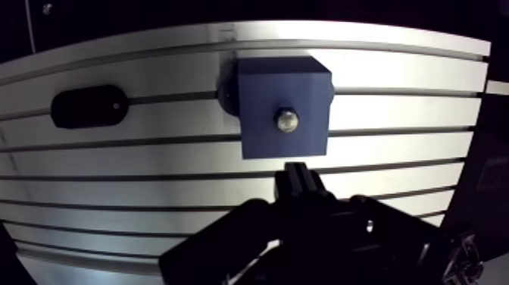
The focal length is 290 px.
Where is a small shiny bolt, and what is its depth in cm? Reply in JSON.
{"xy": [287, 117], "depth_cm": 22.6}
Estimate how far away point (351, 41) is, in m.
0.27
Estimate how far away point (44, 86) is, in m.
0.29
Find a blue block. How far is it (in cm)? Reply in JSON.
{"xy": [283, 82], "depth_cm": 22.0}
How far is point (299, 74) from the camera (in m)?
0.22
